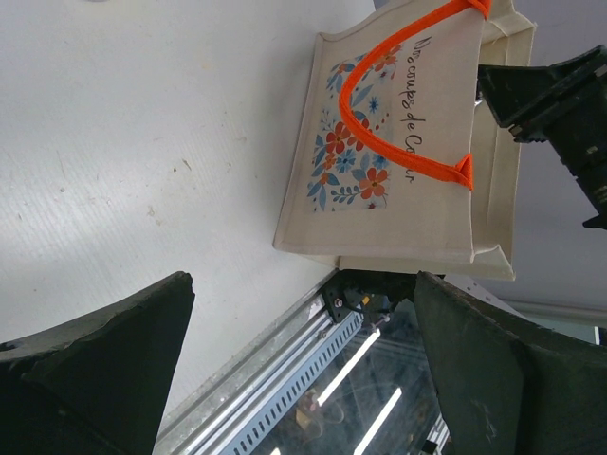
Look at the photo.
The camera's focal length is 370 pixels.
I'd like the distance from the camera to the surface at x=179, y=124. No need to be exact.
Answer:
16 inches
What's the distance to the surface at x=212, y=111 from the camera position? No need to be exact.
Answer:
17 inches
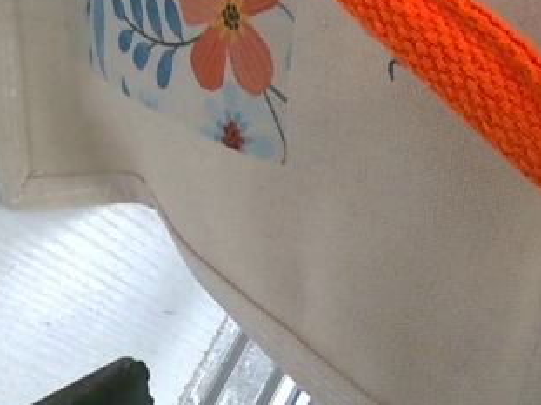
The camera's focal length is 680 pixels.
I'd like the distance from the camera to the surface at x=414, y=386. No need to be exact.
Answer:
5 inches
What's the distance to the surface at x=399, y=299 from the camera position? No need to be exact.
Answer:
5 inches
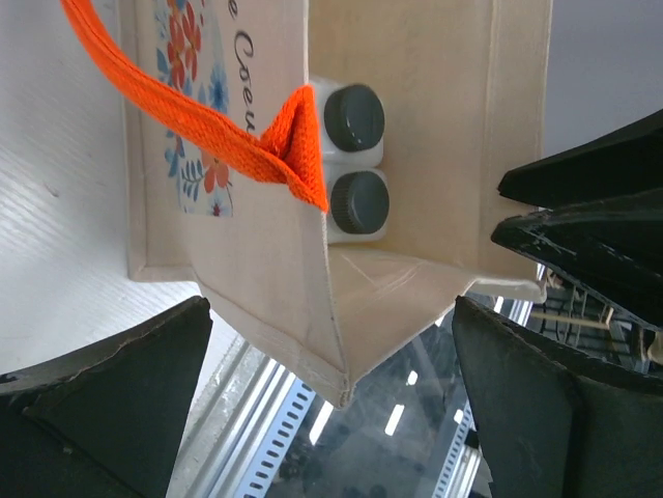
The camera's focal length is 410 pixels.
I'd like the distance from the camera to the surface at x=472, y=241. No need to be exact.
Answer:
9 inches
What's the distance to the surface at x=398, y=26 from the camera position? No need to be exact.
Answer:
10 inches
